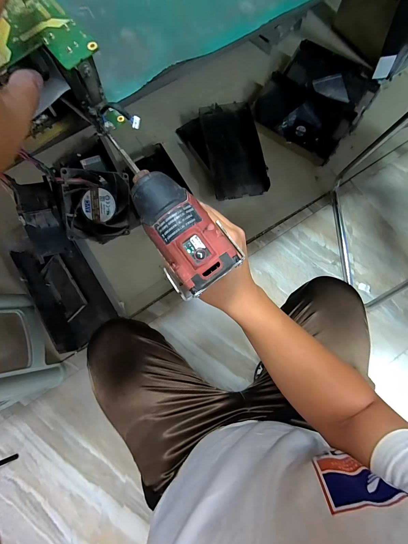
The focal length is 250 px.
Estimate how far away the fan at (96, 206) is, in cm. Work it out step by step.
Endpoints: (59, 204), (133, 204)
True size: about 9.4 cm
Size in the image = 133 - 59 = 74 px
Depth = focal length * true size / size in the image = 250 * 9.4 / 74 = 31.8 cm
